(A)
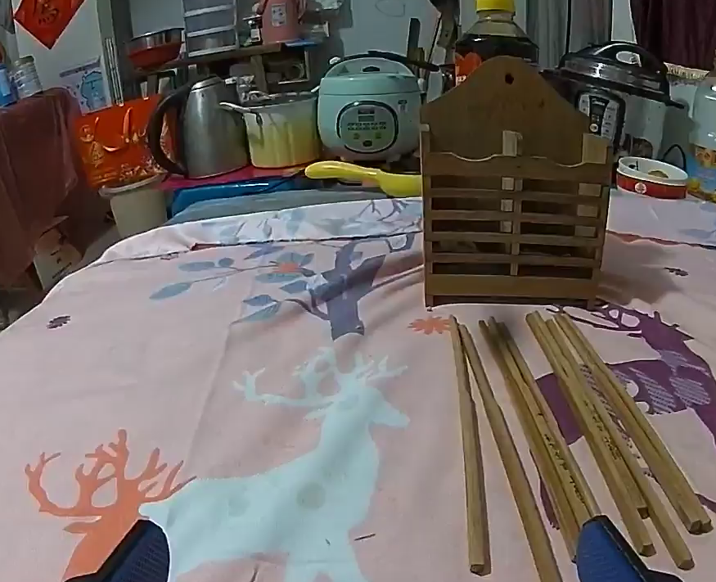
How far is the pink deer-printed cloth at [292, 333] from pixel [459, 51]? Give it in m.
0.280m
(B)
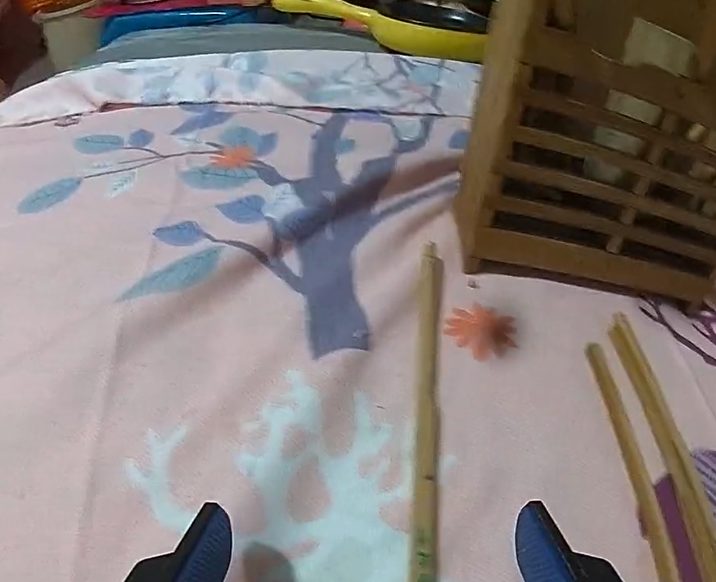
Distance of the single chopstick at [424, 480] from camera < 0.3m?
yes
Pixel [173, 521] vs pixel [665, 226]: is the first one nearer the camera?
yes
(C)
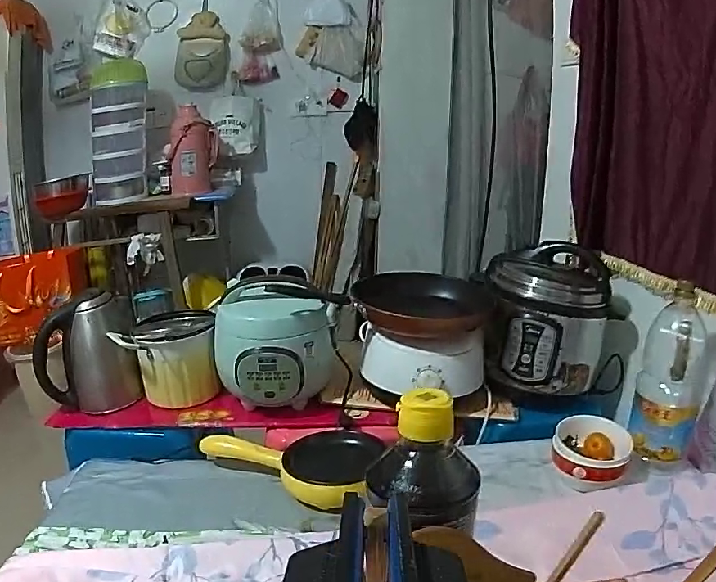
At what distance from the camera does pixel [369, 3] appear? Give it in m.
2.046m
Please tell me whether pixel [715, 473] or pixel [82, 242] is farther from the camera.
pixel [82, 242]
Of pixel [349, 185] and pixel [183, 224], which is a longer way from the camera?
pixel [349, 185]
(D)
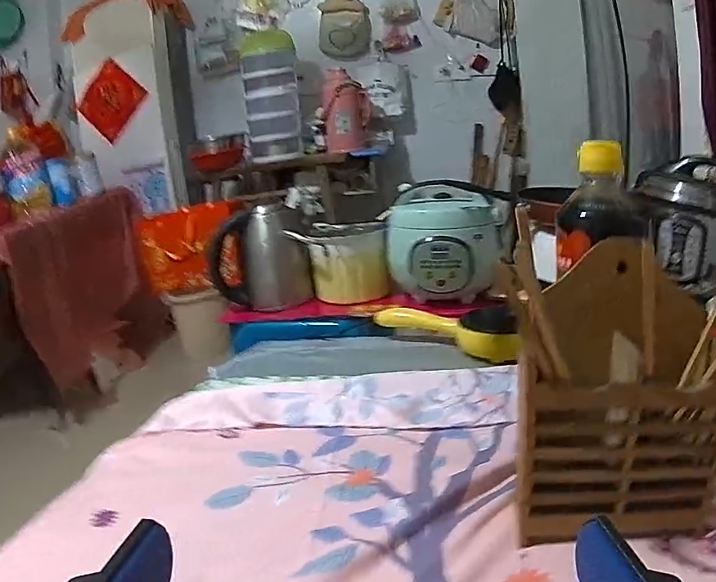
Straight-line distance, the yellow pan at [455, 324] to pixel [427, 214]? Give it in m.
0.246m
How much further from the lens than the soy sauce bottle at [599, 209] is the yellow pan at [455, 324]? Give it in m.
0.413m
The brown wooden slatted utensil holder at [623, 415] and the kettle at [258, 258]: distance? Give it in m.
0.834m
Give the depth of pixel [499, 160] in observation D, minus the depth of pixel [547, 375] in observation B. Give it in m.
2.065m
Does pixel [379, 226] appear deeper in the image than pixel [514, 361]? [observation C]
yes
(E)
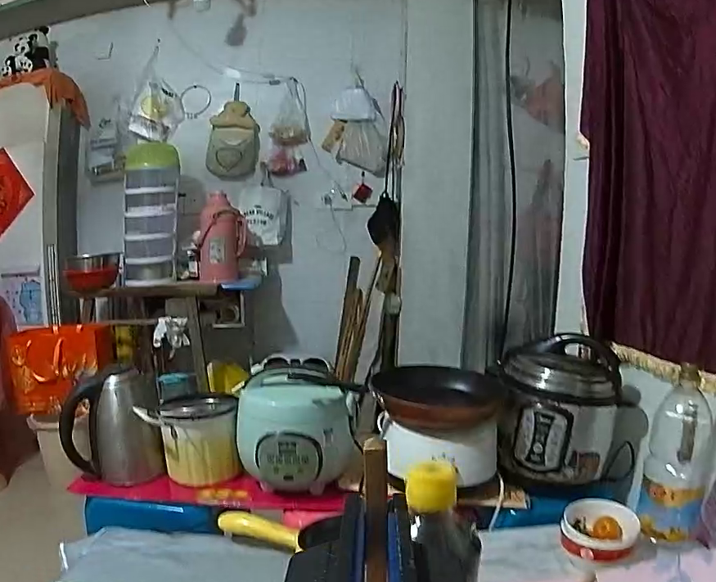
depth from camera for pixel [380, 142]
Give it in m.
2.312m
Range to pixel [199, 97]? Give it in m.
2.254m
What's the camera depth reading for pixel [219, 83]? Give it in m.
2.257m
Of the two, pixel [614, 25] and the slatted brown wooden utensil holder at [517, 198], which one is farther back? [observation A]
pixel [614, 25]
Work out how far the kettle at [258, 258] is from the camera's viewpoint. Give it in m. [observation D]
1.007m
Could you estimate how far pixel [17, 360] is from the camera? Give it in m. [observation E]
1.636m
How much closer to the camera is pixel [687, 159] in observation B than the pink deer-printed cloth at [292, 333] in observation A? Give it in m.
0.165m
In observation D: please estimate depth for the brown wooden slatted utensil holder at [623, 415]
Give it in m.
0.270m
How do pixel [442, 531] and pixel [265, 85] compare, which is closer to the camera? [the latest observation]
pixel [442, 531]
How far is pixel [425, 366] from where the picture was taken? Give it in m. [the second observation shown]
0.182m
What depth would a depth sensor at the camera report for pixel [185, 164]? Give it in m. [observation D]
2.331m
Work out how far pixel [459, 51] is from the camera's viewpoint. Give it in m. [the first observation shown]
0.401m
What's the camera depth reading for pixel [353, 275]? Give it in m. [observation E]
2.396m
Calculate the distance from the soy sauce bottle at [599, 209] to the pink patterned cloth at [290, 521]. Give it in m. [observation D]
0.319m
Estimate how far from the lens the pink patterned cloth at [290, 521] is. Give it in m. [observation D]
0.340m
